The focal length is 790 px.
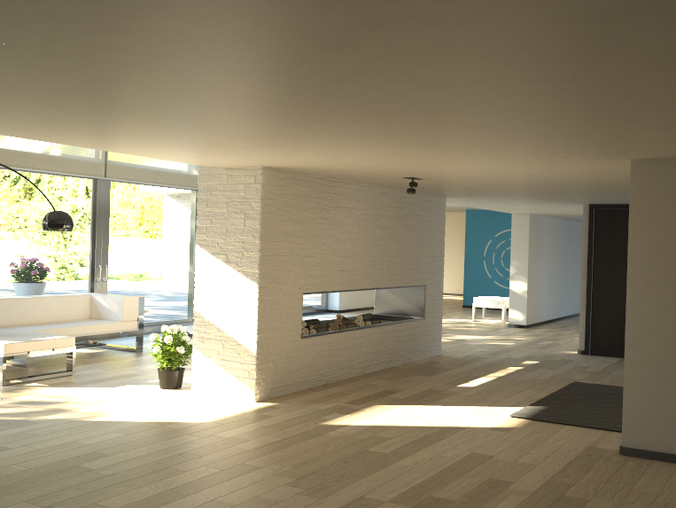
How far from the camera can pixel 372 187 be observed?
8.10 metres

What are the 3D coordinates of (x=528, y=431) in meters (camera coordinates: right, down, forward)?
(1.40, 1.30, 5.72)

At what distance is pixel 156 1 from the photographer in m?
2.09

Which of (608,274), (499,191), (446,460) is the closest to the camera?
(446,460)

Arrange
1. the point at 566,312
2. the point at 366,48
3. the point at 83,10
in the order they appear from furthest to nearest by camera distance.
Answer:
1. the point at 566,312
2. the point at 366,48
3. the point at 83,10

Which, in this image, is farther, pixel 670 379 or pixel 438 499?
pixel 670 379

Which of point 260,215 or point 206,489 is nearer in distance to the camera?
point 206,489

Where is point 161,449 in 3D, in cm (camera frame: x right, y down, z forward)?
(-111, 123, 503)

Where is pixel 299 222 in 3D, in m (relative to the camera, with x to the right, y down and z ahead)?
(-0.34, -0.28, 7.01)

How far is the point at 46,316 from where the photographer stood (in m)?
8.84

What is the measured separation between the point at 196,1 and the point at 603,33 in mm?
1130

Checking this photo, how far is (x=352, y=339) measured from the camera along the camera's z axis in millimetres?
7850

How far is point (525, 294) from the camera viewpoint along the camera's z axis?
13.2 m

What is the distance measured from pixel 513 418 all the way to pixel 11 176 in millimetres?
6366

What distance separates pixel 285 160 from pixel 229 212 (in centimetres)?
92

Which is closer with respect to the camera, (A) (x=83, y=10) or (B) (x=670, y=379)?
(A) (x=83, y=10)

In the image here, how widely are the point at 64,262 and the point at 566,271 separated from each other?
31.3ft

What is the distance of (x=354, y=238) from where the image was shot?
7.83m

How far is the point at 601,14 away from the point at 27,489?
367cm

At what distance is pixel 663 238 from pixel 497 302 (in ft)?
30.0

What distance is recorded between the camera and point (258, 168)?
6.53 m

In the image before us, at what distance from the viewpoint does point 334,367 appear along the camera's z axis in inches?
298

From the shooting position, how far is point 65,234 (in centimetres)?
990
